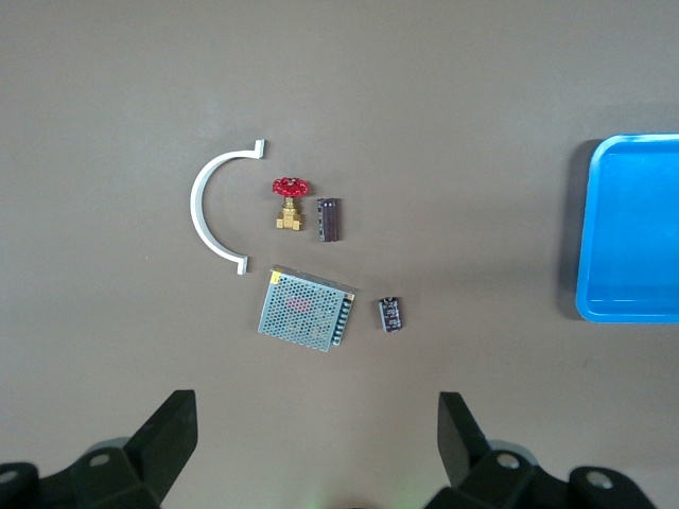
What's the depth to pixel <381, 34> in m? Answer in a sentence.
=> It's about 0.559 m away.
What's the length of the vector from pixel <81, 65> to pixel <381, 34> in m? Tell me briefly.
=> Around 0.432 m, point to point.
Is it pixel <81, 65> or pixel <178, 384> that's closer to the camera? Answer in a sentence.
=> Pixel <81, 65> is closer to the camera.
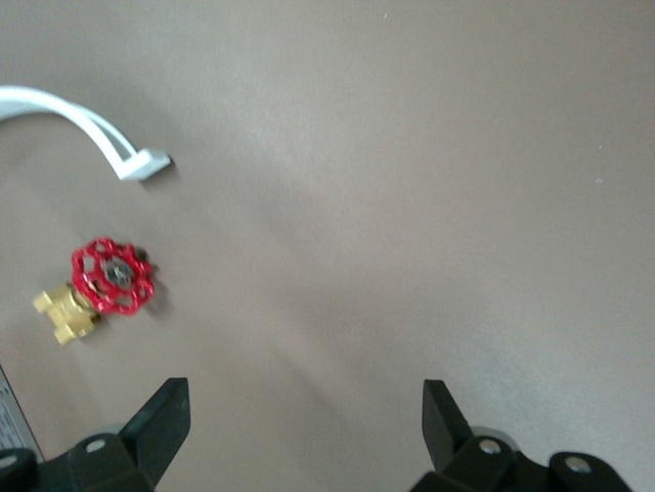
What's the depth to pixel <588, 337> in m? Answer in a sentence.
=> It's about 0.267 m away.
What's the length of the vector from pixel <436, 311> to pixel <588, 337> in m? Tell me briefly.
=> Around 0.105 m, point to point.
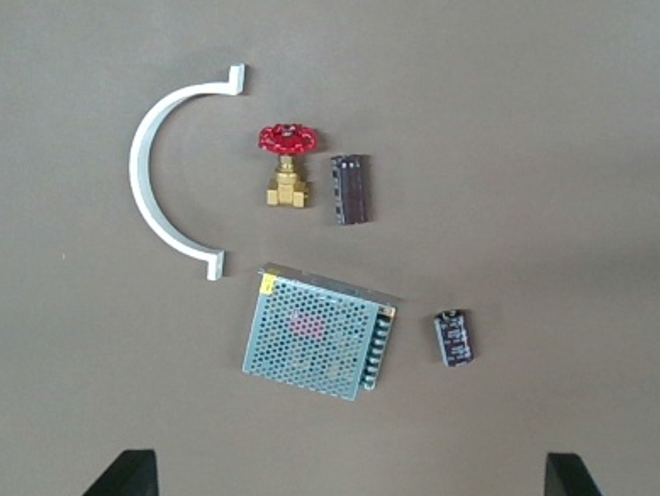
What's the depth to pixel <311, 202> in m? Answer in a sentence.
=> It's about 0.626 m away.
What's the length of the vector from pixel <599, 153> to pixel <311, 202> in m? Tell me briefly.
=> Around 0.270 m, point to point.
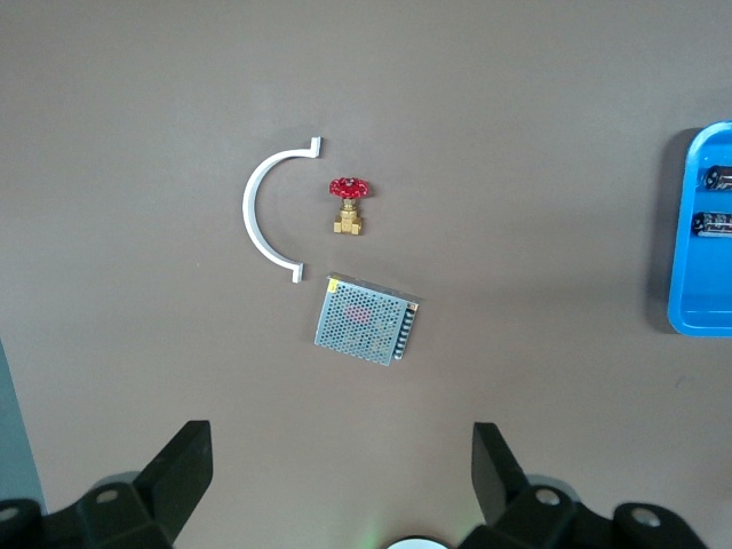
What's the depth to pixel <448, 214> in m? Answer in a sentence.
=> It's about 0.599 m away.
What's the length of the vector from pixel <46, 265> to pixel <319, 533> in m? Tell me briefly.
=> Around 0.618 m, point to point.
